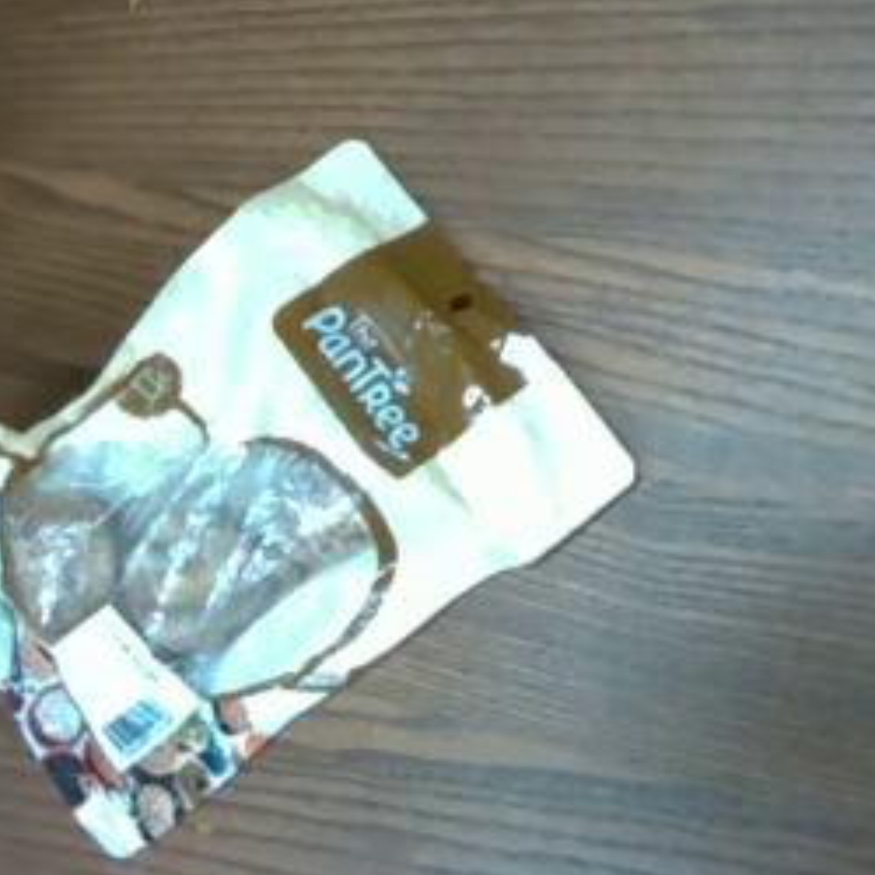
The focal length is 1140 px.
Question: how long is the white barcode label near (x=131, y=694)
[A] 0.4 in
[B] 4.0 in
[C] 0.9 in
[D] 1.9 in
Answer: D

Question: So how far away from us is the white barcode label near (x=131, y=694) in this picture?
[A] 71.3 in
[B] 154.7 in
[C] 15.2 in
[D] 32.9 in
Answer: C

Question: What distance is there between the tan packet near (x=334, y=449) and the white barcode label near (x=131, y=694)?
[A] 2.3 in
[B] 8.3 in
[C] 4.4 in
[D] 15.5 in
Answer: C

